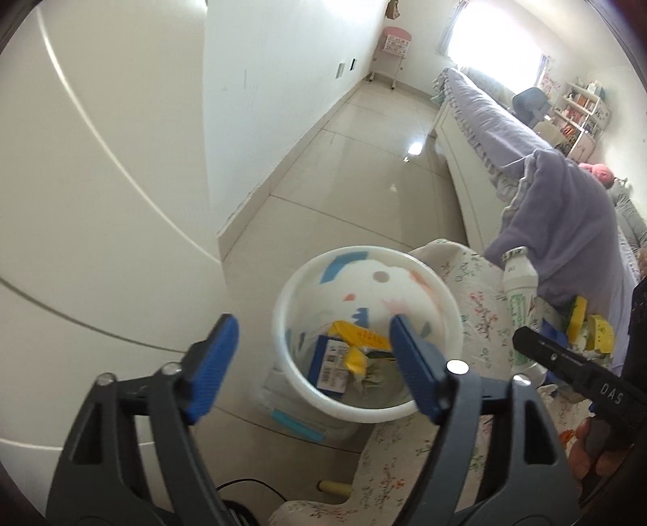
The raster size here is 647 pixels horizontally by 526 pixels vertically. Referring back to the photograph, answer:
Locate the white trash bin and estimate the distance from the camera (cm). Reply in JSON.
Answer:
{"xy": [441, 295], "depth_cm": 23.7}

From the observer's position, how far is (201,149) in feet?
0.611

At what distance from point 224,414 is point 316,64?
3.228 feet

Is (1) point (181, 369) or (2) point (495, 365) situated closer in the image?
(1) point (181, 369)

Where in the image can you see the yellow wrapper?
(356,338)

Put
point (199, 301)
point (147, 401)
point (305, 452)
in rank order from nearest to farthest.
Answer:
point (147, 401), point (199, 301), point (305, 452)

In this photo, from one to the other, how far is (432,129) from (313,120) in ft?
3.300

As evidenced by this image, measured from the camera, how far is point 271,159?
2.185ft

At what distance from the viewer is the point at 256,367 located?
0.446 metres

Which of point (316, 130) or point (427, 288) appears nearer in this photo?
point (427, 288)

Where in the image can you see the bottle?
[522,291]

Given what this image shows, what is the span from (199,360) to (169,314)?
17.2 cm

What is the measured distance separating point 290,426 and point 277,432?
0.128 metres

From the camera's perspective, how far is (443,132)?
1.221 metres

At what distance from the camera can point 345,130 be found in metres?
1.156

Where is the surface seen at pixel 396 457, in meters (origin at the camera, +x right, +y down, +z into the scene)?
(0.080, 0.193, 0.169)

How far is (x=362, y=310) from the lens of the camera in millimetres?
356

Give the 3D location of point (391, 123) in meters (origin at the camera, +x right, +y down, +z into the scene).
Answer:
(0.504, -0.850, 1.396)

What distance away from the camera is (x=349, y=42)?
2.940 ft

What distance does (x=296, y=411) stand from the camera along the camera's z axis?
310mm
